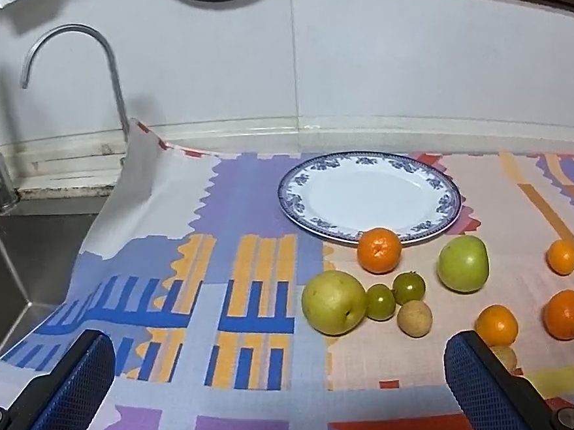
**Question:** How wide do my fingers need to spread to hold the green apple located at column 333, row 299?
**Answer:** Around 4.8 centimeters, I'd say.

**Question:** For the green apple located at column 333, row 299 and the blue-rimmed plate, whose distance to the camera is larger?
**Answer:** The blue-rimmed plate is the more distant one.

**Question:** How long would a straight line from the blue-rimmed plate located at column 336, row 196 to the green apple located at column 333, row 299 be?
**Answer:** Around 21.7 centimeters, point to point.

